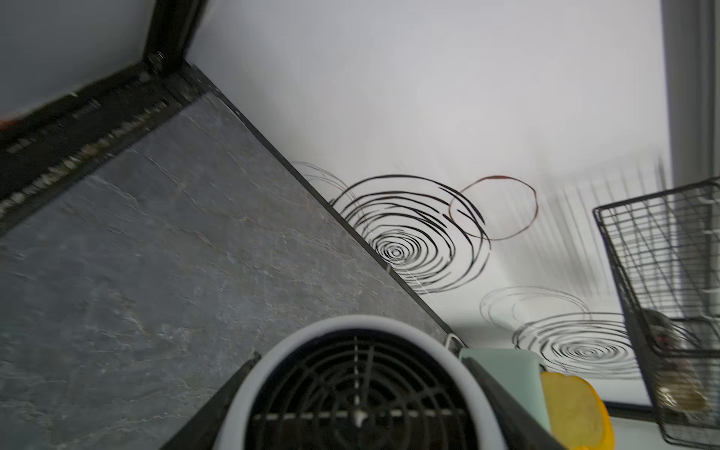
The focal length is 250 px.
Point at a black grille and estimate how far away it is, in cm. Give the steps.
Position in the image: (358, 391)
Endpoints: (261, 389), (458, 390)
Size in pixels = √((458 - 261)² + (390 - 389)²) = 197 px
Real size ≈ 5.4 cm
Distance = focal length × real size / size in pixels = 250 × 5.4 / 197 = 6.9 cm
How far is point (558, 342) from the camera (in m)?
0.581
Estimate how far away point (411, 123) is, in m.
0.312
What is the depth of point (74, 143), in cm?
21.9
